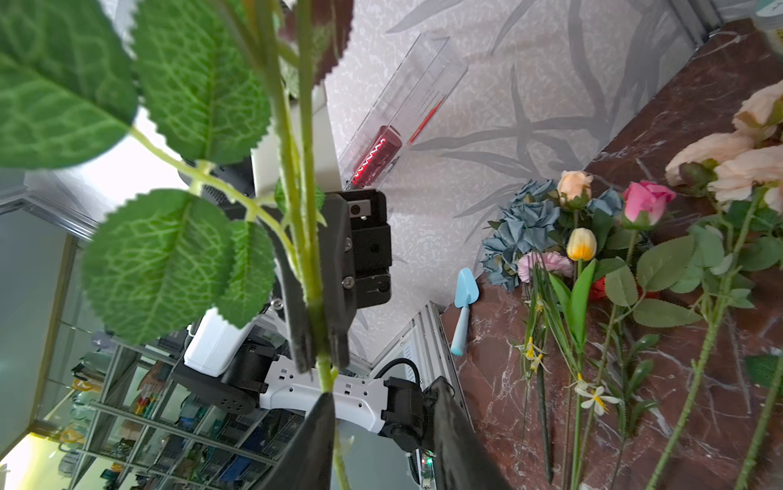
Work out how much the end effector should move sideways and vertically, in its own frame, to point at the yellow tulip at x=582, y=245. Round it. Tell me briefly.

Shift 28 centimeters to the right and 8 centimeters down.

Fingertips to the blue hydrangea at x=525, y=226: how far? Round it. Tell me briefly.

The fingertips are 39 centimeters from the blue hydrangea at x=525, y=226.

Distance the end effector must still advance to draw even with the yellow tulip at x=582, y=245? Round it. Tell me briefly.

I'd say 28 centimeters.

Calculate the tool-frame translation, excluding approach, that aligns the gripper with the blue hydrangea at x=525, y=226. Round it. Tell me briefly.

Move 21 centimeters to the right and 7 centimeters down.

